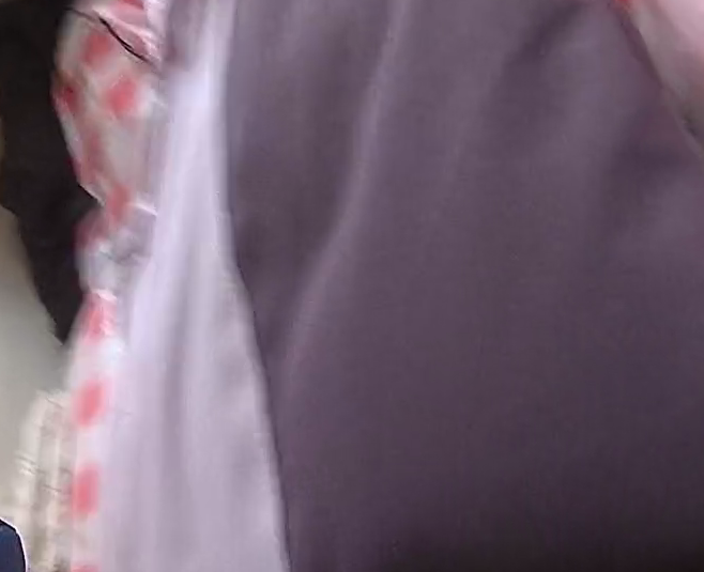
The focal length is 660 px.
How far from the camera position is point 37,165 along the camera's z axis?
950 mm

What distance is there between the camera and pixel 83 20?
92.3 cm

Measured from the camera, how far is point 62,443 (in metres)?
0.73

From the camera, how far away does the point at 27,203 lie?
3.108ft

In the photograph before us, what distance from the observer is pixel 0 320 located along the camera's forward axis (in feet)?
3.50

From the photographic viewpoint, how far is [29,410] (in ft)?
3.28

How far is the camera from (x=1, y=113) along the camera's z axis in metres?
1.06

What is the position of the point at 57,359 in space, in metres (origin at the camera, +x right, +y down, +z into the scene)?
(-0.511, 0.124, 1.070)

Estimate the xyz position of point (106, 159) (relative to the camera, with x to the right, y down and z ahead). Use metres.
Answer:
(-0.356, -0.191, 0.917)

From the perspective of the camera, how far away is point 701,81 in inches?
4.66

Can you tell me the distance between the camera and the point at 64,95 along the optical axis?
97.5cm
